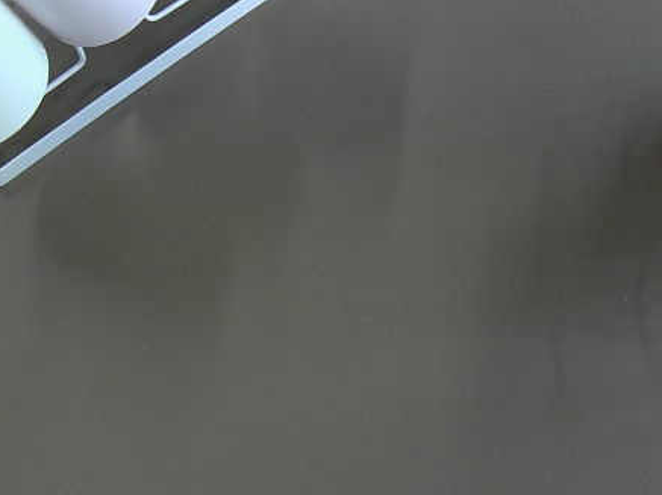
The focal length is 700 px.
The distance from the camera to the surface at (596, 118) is 407 mm.
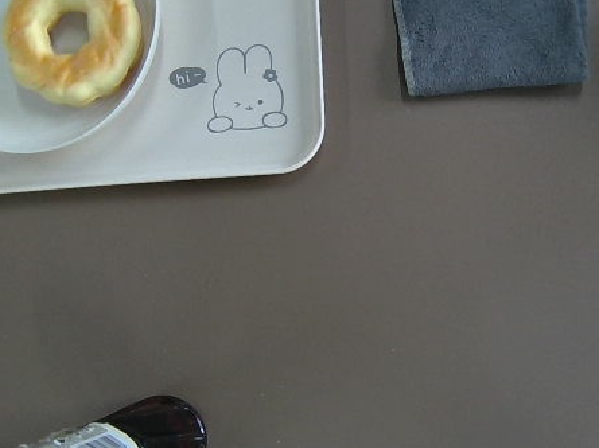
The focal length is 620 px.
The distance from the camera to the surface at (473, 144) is 433 mm.
